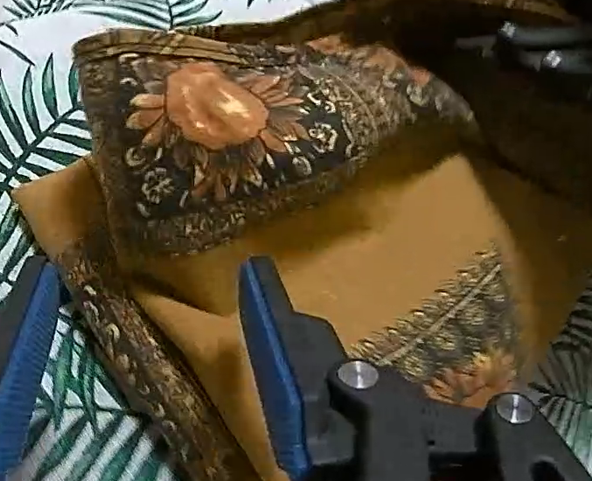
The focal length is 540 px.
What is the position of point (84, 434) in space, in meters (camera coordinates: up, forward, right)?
(-0.063, 0.152, -0.061)

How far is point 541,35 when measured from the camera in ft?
0.42

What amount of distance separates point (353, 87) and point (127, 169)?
71mm

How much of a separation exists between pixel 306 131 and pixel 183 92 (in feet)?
0.12

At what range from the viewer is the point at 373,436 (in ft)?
0.24

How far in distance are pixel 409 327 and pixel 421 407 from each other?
0.09 metres

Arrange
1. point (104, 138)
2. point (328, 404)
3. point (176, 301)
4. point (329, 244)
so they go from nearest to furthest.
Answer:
point (328, 404)
point (104, 138)
point (176, 301)
point (329, 244)

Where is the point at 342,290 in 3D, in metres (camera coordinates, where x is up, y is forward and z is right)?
(-0.016, 0.170, 0.015)

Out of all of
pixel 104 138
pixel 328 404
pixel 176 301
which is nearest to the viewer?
pixel 328 404

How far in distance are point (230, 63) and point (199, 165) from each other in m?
0.03

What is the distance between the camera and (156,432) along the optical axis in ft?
0.53

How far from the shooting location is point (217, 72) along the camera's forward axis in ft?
0.45

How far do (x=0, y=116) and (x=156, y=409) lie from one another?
0.445 ft

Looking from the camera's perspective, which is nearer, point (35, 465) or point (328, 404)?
point (328, 404)

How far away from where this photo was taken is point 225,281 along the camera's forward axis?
0.504 feet

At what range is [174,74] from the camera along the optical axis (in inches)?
5.11

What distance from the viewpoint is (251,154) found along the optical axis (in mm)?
136

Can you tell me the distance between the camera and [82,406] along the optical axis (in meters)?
0.16

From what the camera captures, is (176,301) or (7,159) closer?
(176,301)

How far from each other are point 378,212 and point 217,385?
8.1cm

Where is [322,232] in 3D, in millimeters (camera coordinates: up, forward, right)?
(3, 175, 9)

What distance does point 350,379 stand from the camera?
8.6cm

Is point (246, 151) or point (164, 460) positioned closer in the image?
point (246, 151)
